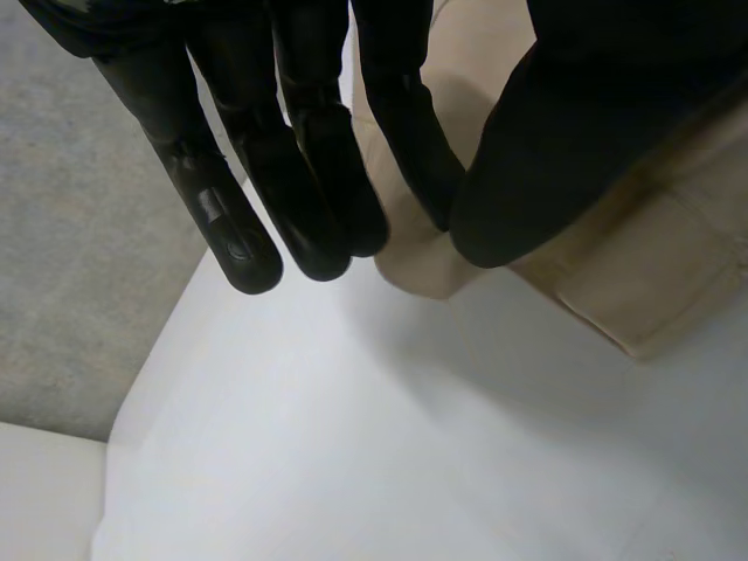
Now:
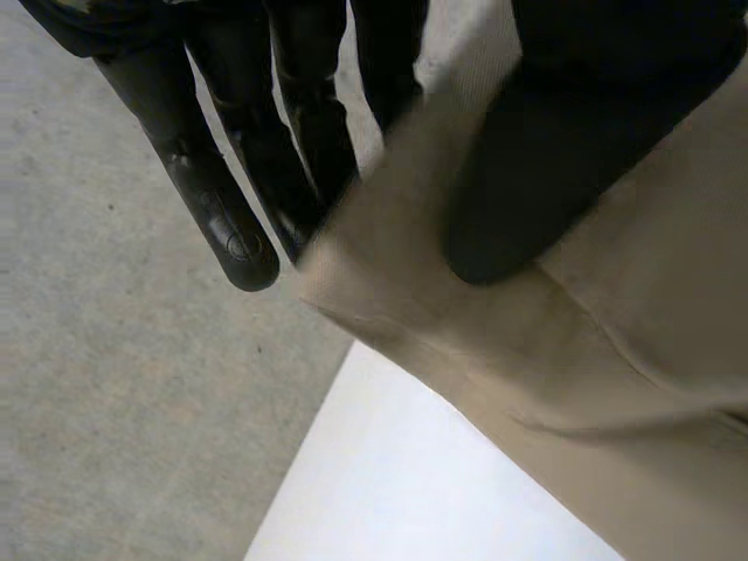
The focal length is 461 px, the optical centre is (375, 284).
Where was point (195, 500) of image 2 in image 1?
[92, 302]
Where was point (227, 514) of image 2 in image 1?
[128, 317]
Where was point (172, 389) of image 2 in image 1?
[57, 182]
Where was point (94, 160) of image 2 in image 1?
out of view
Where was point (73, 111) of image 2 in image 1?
out of view
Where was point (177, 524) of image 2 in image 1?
[73, 324]
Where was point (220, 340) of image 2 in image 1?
[112, 133]
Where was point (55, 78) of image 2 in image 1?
out of view
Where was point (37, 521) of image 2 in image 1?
out of view
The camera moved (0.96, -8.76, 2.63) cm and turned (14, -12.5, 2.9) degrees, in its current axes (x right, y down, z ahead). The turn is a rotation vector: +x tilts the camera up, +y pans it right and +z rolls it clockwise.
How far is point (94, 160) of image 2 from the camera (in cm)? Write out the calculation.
Same point in image 1: out of view, so can't triangulate
Estimated depth ~ 49.3 cm
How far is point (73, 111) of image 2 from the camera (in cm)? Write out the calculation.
Same point in image 1: out of view, so can't triangulate
Estimated depth ~ 48.5 cm
